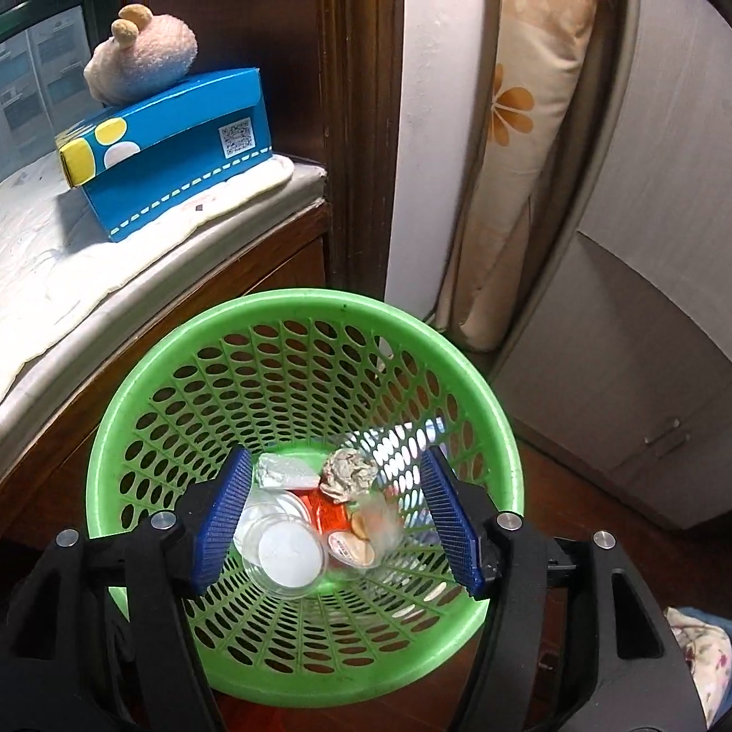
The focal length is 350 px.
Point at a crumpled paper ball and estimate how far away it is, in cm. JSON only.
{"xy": [349, 473], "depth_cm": 36.2}
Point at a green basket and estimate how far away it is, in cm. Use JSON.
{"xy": [152, 360], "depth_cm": 20.9}
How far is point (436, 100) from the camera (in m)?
0.32
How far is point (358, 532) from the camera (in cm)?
35.8
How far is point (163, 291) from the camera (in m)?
0.21
